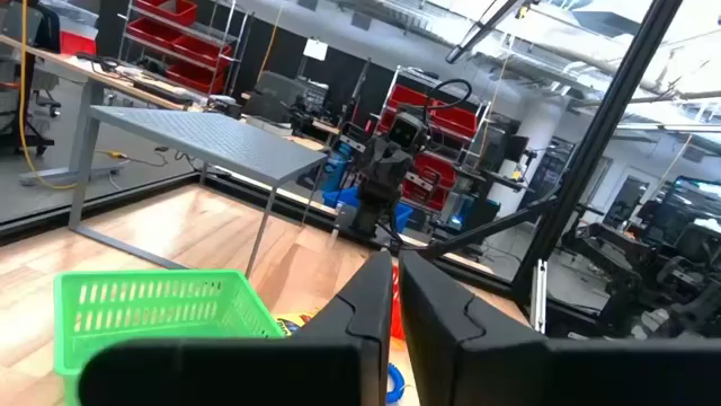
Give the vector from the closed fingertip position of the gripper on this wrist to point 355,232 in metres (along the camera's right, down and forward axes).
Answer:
(-0.027, 0.036, 0.652)

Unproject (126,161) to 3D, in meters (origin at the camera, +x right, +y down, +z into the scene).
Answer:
(-1.857, -0.351, 2.839)

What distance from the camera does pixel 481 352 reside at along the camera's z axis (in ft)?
0.176

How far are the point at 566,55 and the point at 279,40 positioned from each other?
3018 mm

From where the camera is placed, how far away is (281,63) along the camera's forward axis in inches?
159.46

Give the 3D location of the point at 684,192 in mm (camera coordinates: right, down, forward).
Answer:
(2956, -131, 3326)

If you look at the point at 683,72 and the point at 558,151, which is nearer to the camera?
the point at 683,72

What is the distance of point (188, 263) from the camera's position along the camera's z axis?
1.537 ft

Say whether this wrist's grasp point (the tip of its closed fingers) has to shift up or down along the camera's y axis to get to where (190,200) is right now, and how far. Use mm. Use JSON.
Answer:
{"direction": "up", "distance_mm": 31}

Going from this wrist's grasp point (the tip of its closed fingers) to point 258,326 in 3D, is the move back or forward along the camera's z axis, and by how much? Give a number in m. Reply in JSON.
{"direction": "forward", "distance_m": 0.224}

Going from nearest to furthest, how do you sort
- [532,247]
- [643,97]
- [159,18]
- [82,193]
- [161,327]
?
[161,327]
[82,193]
[532,247]
[643,97]
[159,18]

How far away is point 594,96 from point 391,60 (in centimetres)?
226.2

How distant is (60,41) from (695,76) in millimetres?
4703

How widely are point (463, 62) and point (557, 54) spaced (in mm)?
956

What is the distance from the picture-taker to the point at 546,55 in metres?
3.943

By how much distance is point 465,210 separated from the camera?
13.165 feet

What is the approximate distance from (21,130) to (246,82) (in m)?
2.282

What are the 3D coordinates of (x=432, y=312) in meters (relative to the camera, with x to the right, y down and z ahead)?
(0.014, 0.021, 0.072)

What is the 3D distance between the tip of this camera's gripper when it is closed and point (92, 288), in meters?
0.303

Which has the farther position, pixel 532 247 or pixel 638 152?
pixel 638 152

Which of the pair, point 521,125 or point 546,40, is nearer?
point 546,40

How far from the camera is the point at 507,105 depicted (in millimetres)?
4152

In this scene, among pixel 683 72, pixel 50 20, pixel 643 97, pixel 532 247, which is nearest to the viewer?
pixel 532 247

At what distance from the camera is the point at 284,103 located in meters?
2.671

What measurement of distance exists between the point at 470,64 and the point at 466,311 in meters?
4.505

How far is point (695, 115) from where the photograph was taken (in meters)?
3.573

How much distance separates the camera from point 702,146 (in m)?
3.577
